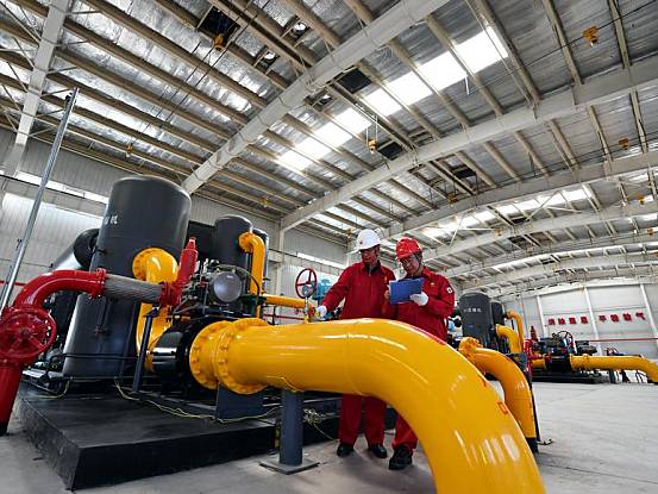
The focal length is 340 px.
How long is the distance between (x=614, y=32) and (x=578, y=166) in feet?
12.8

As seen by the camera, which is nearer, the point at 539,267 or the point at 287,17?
the point at 287,17

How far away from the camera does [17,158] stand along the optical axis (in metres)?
7.55

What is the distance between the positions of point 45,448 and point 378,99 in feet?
22.4

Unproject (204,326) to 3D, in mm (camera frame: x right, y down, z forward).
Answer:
(-872, 556, 2367)

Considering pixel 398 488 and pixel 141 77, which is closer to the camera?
pixel 398 488

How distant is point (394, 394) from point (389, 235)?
11516 mm

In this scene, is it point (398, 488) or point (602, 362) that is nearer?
point (398, 488)

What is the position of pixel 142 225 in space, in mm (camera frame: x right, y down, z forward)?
(-2016, -231, 3654)

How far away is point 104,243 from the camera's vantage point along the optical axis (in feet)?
11.7

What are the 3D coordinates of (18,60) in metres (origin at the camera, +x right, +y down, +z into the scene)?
(-5.60, -3.37, 6.08)

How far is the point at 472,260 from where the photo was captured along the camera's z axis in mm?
16359

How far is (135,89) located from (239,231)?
151 inches

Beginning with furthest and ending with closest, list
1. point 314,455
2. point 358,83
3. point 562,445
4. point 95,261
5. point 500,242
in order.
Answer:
1. point 500,242
2. point 358,83
3. point 95,261
4. point 562,445
5. point 314,455

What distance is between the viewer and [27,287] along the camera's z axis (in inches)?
88.4

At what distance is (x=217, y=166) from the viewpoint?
8.23 meters

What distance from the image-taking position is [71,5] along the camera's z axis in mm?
5218

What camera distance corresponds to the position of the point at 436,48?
5.64 m

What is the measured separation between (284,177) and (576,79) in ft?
22.4

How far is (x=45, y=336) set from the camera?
7.10 ft

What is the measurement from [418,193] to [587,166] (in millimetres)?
4212

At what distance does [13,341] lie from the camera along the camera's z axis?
209cm

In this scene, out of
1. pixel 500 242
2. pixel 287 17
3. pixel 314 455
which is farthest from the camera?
pixel 500 242
